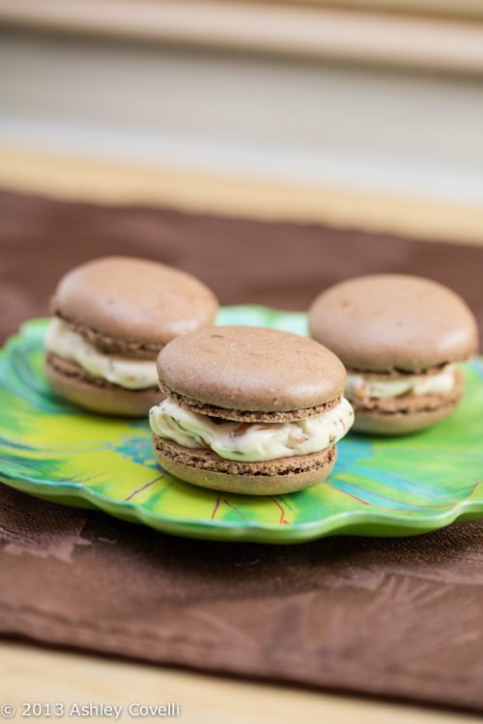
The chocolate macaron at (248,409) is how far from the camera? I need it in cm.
It's about 35.1 cm away.
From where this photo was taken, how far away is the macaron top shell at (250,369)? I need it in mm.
Maybe 353 mm.
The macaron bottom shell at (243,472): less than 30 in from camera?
Yes
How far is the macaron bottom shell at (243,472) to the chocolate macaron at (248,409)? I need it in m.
approx 0.016 m
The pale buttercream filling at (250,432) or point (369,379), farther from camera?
Farther: point (369,379)
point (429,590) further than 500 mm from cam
No
